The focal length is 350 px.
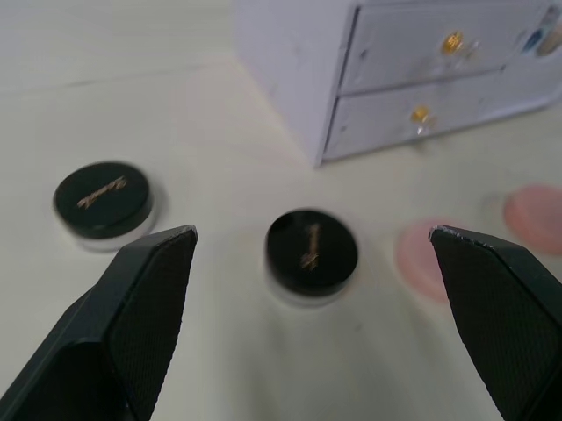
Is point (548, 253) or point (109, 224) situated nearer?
point (109, 224)

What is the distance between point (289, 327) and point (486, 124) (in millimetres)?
277

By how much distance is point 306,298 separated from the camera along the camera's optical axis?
0.599 feet

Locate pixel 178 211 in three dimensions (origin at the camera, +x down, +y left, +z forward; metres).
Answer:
(0.002, 0.067, 0.224)

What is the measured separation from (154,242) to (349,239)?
0.439 ft

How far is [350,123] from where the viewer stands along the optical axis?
23.7 centimetres

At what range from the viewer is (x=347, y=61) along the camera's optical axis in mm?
197

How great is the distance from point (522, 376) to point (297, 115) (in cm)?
22.6

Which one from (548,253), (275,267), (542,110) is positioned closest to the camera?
(275,267)

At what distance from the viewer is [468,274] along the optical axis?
8.2 centimetres

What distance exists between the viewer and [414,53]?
0.211 m

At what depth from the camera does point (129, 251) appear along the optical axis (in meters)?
0.074

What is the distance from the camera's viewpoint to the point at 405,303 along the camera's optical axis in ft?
0.640

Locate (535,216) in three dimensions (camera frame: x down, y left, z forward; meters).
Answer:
(0.005, -0.176, 0.235)

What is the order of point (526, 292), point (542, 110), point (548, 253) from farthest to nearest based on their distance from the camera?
point (542, 110)
point (548, 253)
point (526, 292)

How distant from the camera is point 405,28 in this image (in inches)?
7.71

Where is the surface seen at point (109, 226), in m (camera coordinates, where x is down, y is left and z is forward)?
(0.010, 0.095, 0.188)

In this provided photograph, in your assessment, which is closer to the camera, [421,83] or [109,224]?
[109,224]

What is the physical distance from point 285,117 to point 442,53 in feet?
0.400

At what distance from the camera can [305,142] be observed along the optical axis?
0.262m

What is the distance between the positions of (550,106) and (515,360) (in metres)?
0.399

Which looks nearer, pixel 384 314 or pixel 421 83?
pixel 384 314

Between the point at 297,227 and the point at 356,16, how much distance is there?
0.117 meters
